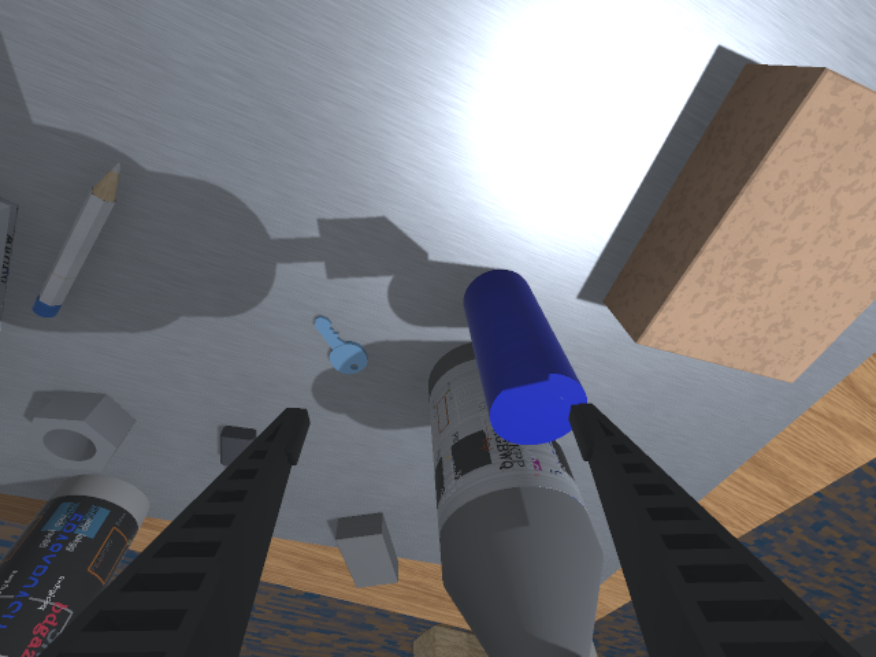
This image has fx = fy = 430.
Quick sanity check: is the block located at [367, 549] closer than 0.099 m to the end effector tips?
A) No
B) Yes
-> A
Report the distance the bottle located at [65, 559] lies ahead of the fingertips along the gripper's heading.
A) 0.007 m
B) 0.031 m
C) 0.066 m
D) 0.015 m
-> B
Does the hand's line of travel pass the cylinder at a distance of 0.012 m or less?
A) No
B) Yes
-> A
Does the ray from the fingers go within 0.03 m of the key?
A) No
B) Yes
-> A
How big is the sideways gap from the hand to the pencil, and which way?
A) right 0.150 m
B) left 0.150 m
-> B
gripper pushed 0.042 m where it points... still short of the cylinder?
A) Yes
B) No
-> B
